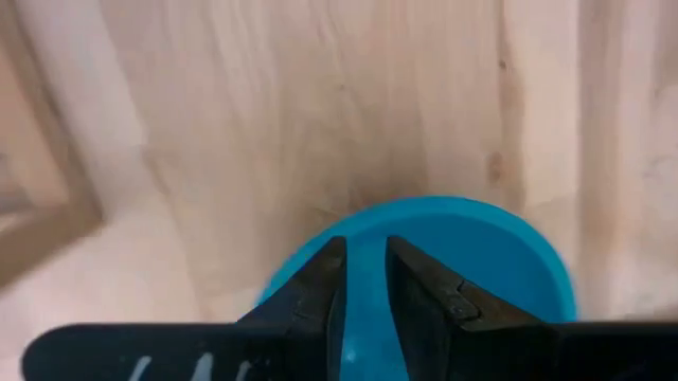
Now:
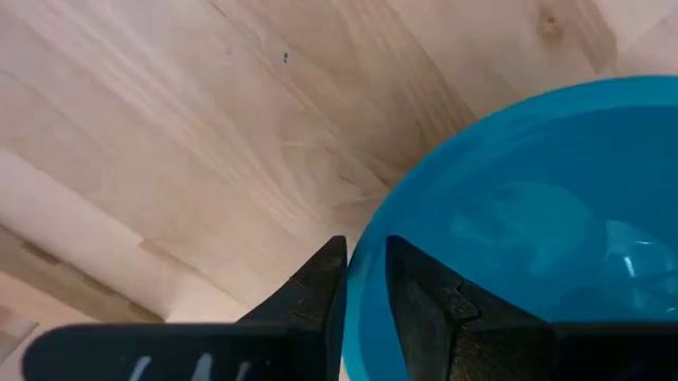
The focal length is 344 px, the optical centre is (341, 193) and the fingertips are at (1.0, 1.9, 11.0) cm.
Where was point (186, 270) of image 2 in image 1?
[159, 187]
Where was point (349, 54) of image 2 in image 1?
[381, 107]
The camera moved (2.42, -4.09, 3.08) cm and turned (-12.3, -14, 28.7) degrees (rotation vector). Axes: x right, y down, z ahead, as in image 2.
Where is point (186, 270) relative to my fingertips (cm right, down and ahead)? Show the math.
Match in image 1: (159, 187)
Lens distortion: small
With the camera's turn undone = (159, 187) rotated by (12.3, 14, -28.7) degrees = (253, 180)
Parallax in y = 180 - 270 = -90 px
Pixels from centre = 180 - 193 = -13 px
Depth = (focal length * move down - pixels from centre * move ahead) / parallax = (344 * (-4.09) - (-13) * 3.08) / (-90) = (-1406.96 - (-40.04)) / (-90) = -1366.92 / (-90) = 15.2 cm
Right of the camera = (x - centre x) * depth / focal length = (186 - 341) * 15.2 / 344 = -6.8 cm
Down from the camera = (y - centre y) * depth / focal length = (270 - 193) * 15.2 / 344 = 3.4 cm
From the fingertips = (right, down, depth) - fingertips = (-6.8, 3.4, 15.2) - (1.0, 1.9, 11.0) = (-7.8, 1.5, 4.2) cm
Between the fingers? no
